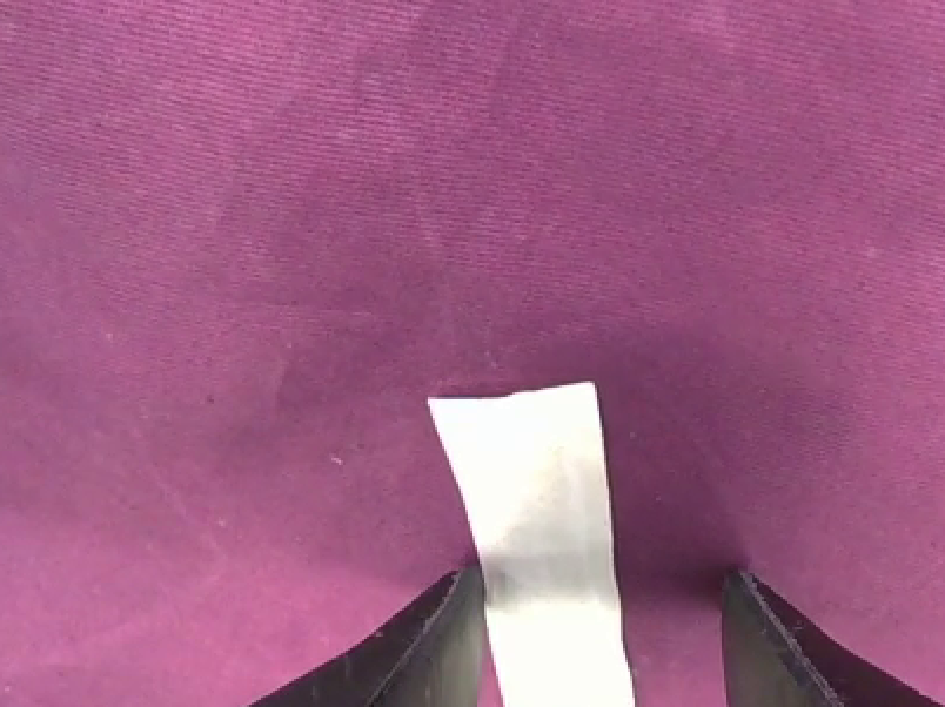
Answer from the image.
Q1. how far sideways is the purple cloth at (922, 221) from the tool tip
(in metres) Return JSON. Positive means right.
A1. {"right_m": 0.039}

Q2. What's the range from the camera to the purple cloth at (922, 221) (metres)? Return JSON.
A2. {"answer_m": 0.110}

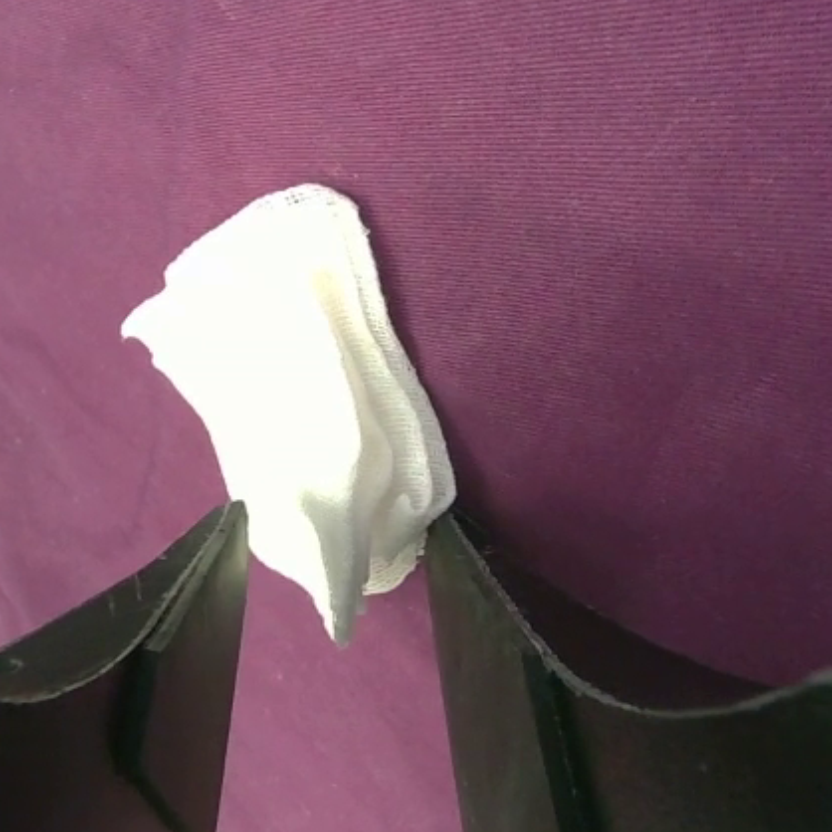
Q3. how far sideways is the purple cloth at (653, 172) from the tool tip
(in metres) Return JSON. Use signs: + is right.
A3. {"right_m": 0.041}

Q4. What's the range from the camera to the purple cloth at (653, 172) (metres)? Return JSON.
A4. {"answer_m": 0.099}

